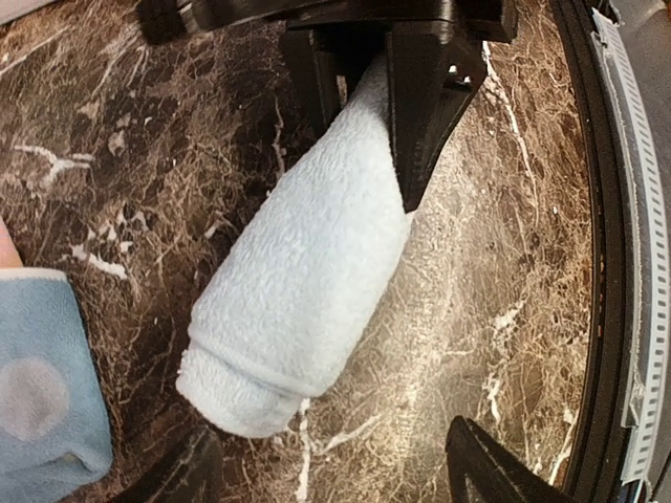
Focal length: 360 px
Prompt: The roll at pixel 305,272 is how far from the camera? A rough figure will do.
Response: 11 cm.

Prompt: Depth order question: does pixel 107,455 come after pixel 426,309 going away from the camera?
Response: No.

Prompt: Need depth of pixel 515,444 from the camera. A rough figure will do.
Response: 18 cm.

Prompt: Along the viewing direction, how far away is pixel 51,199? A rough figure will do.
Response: 17 cm.

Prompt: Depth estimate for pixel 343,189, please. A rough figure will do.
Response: 12 cm.

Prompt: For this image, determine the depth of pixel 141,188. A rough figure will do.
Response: 18 cm.

